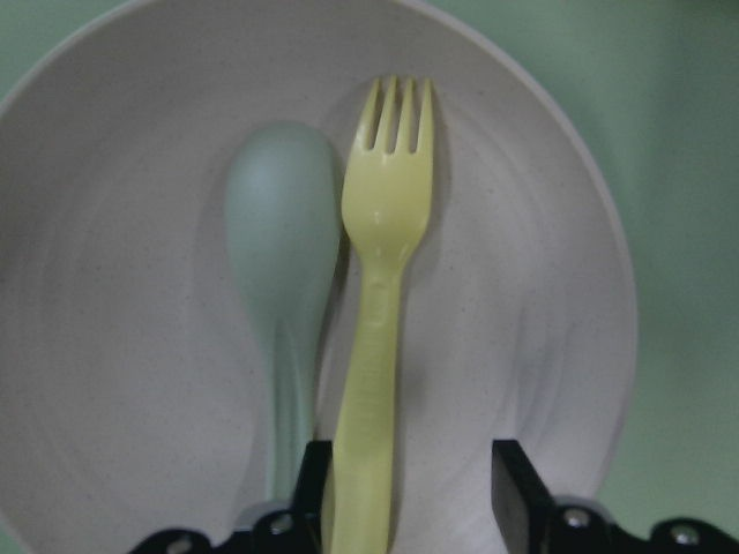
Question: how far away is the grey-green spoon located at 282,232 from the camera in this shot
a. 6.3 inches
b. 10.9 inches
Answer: a

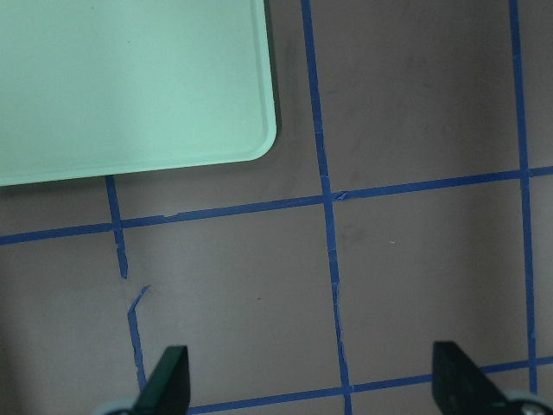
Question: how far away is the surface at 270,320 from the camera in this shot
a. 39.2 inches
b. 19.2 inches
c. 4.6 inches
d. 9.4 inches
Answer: b

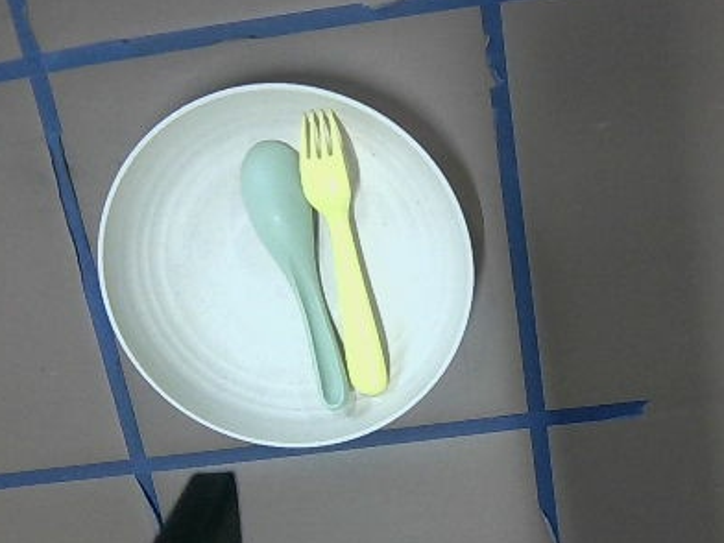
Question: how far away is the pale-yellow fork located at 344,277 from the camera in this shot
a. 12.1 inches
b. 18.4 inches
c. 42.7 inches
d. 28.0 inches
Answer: b

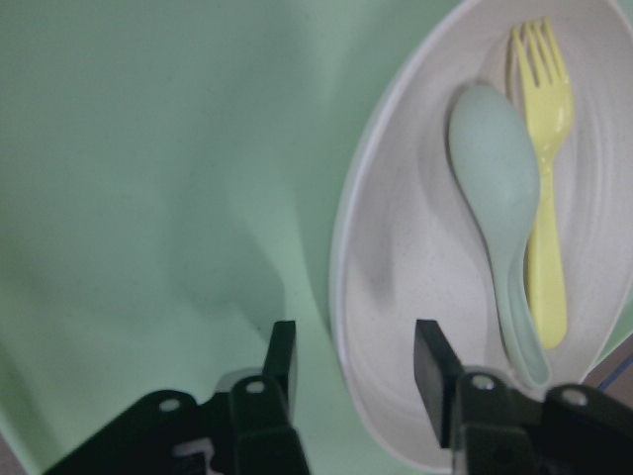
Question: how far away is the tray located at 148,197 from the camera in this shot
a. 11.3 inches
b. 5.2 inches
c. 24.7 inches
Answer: b

